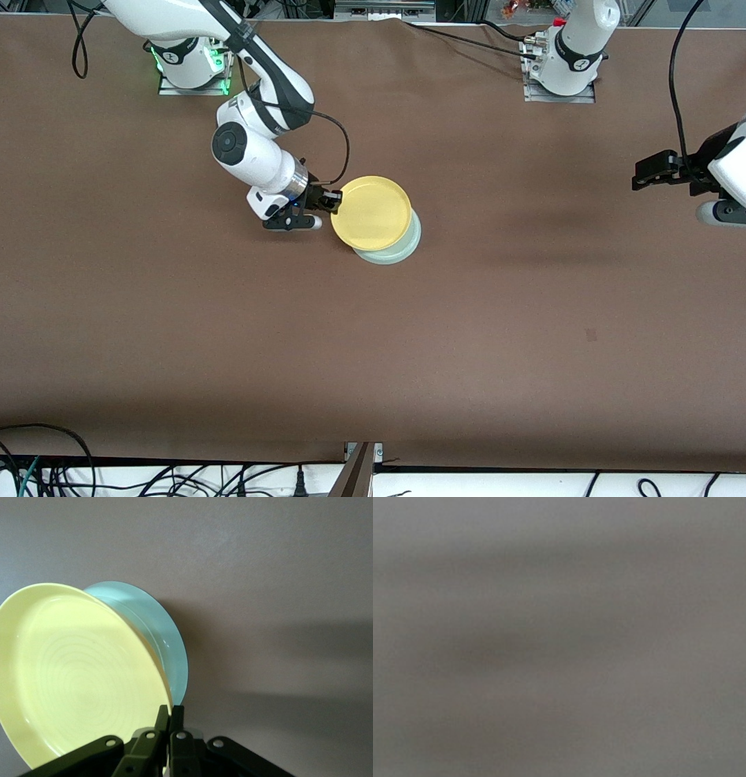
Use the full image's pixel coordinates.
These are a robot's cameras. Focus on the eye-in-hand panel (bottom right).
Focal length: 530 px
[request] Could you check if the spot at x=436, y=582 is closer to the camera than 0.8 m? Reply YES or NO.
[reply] YES.
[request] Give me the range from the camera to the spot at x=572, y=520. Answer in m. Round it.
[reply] 0.55 m.
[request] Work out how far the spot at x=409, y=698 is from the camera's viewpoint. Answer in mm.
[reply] 600 mm.
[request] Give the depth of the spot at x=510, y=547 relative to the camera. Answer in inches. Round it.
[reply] 22 in.
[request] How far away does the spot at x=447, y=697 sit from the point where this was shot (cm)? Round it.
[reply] 60 cm.
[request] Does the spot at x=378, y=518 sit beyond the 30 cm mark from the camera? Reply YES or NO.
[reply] YES.
